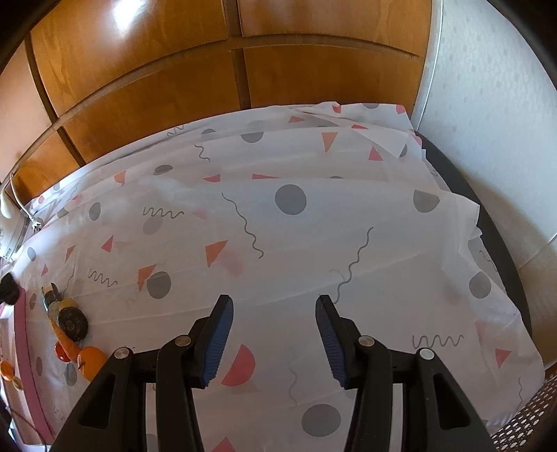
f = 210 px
Camera distance of pixel (371,129)? Answer in centimeters. Answer in JSON. -> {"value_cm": 25.8}
What's the depth of pixel (416,103) in this frame? Answer in centimeters. Answer in JSON. -> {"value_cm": 32.9}
Camera distance of pixel (328,243)? Answer in centimeters. Answer in JSON. -> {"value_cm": 19.8}
Depth reading at pixel (368,185)? Answer in centimeters. Answer in JSON. -> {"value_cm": 17.9}
